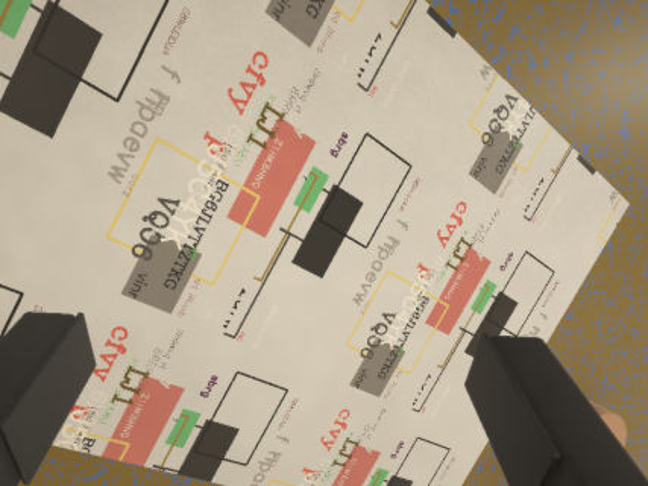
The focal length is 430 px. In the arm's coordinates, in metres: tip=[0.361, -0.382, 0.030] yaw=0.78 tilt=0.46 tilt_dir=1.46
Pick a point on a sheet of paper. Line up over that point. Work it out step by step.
Sheet of paper: at (199, 231)
Where the gripper would land: (216, 271)
Offset right in the image ≈ -0.006 m
Offset up in the image ≈ 0.016 m
Image right, in the arm's axes = (cos(yaw), sin(yaw)) = (cos(0.78), sin(0.78)) = (0.711, 0.703)
Image up, in the arm's axes = (-sin(yaw), cos(yaw)) = (-0.703, 0.711)
Move = offset right × image right + offset up × image up = -0.006 × (0.711, 0.703) + 0.016 × (-0.703, 0.711) = (-0.016, 0.007) m
New position = tip + move = (0.361, -0.382) + (-0.016, 0.007) = (0.345, -0.375) m
Distance to move = √((-0.016)² + 0.007²) = 0.017 m
Lined up before the move (within 0.02 m)? 0.017 < 0.02, so yes
